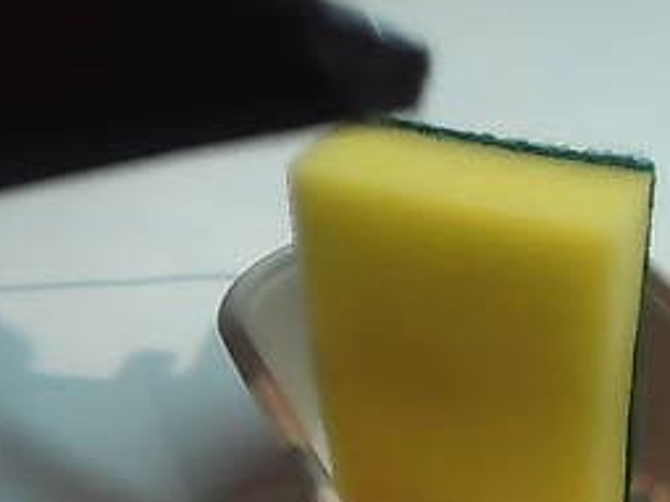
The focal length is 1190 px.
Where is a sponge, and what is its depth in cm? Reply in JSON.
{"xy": [471, 264], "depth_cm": 23.6}
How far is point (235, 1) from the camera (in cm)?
18.3
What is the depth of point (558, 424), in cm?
25.5
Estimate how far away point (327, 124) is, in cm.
20.1
